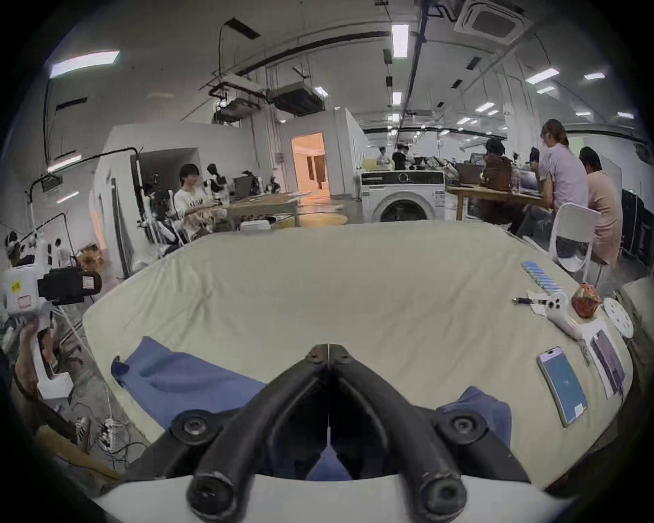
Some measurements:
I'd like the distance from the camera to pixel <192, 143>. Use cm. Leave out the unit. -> 347.6
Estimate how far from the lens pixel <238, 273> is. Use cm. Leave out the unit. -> 61.0
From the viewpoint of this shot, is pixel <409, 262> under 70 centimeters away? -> Yep
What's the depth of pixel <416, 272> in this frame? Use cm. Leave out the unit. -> 47.9
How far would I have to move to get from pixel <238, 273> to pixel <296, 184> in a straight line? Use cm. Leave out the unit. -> 620.9
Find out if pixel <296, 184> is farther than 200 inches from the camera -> Yep
